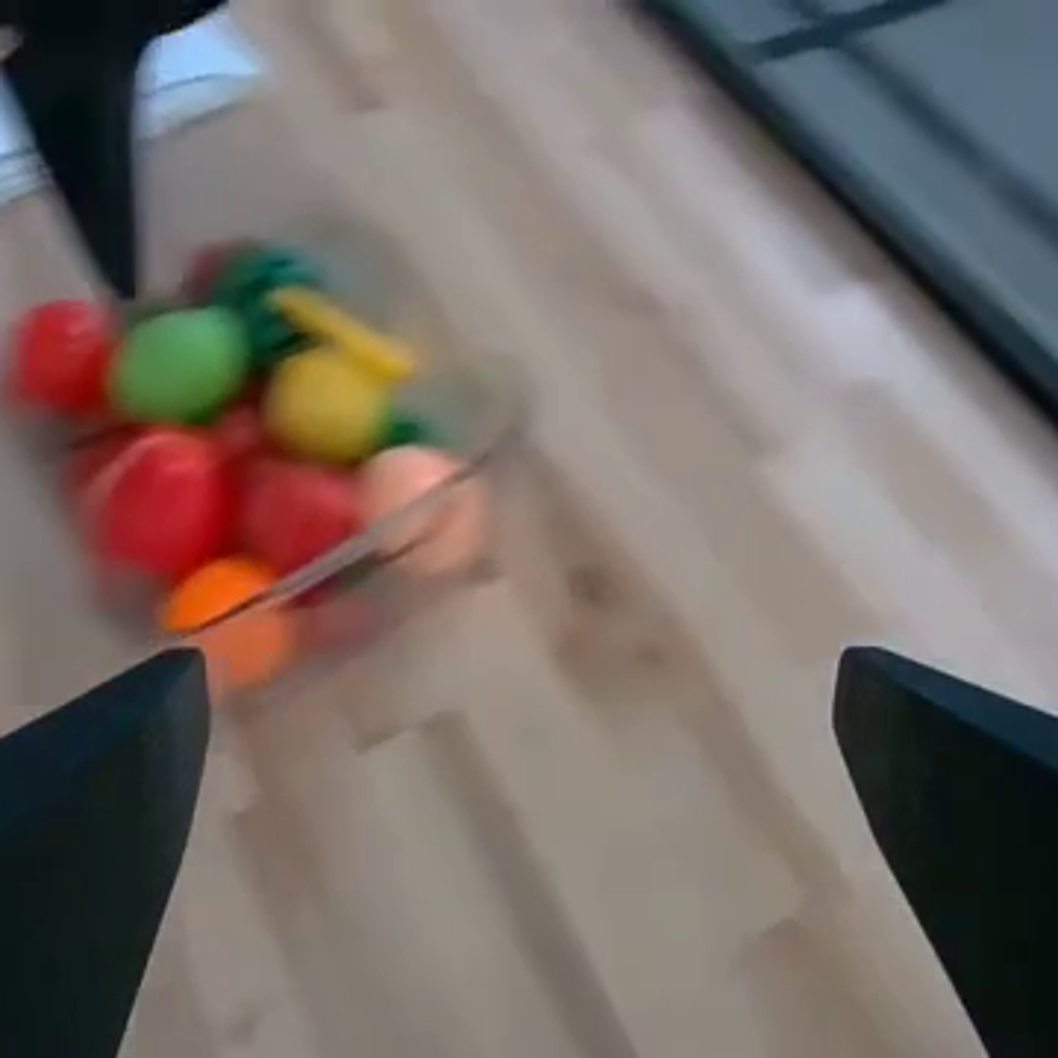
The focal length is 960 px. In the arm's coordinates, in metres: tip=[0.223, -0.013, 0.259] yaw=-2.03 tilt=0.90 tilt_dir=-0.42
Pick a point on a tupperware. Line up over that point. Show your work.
Tupperware: pixel (495, 404)
Where the gripper would land: (520, 967)
Offset right in the image ≈ -0.005 m
Offset up in the image ≈ 0.254 m
Image right, in the arm's axes = (cos(yaw), sin(yaw)) = (cos(-2.03), sin(-2.03)) = (-0.443, -0.896)
Image up, in the arm's axes = (-sin(yaw), cos(yaw)) = (0.896, -0.443)
Move = offset right · image right + offset up · image up = -0.005 · (-0.443, -0.896) + 0.254 · (0.896, -0.443) = (0.230, -0.108) m
Goal = tip + move = (0.223, -0.013) + (0.230, -0.108) = (0.453, -0.121) m
Distance to move = √(0.230² + (-0.108)²) = 0.254 m
Lined up to begin with (within 0.02 m)? 0.254 ≥ 0.02, so no
